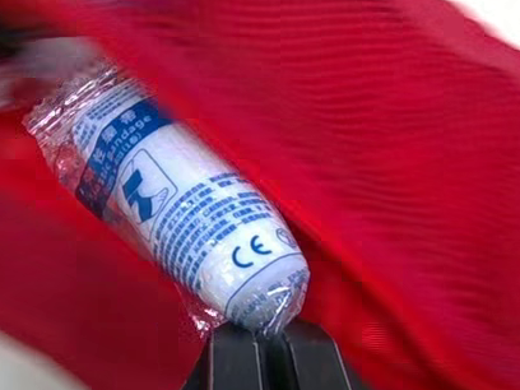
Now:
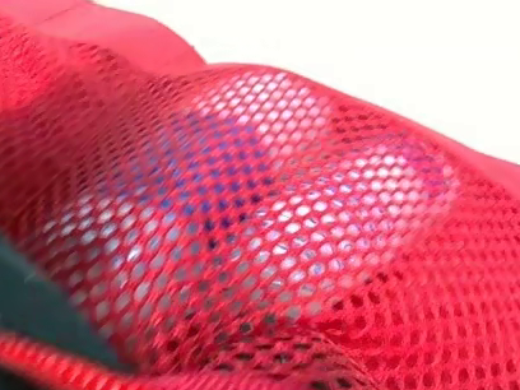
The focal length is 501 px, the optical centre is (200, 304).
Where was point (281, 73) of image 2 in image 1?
out of view
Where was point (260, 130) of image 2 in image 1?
out of view
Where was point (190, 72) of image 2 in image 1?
out of view
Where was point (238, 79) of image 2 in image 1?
out of view
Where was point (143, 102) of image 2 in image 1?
out of view
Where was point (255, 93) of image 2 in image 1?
out of view
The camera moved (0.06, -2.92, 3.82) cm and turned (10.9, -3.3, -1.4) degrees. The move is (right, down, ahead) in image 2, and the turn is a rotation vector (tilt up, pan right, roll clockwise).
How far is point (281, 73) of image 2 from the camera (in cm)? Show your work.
Same point in image 1: out of view, so can't triangulate
Estimated depth ≈ 12.6 cm
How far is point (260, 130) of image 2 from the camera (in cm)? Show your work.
Same point in image 1: out of view, so can't triangulate
Estimated depth ≈ 11.4 cm
